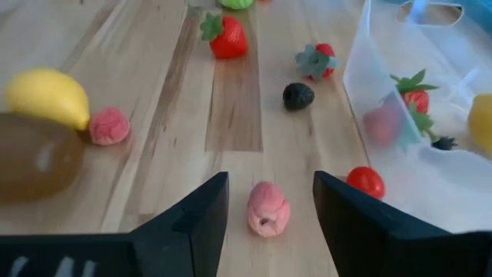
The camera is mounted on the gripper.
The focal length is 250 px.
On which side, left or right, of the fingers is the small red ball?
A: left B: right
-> B
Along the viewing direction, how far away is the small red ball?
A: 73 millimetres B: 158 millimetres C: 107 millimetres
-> B
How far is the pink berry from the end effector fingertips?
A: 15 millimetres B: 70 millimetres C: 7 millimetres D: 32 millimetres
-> D
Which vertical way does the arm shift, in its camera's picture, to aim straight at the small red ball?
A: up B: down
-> B
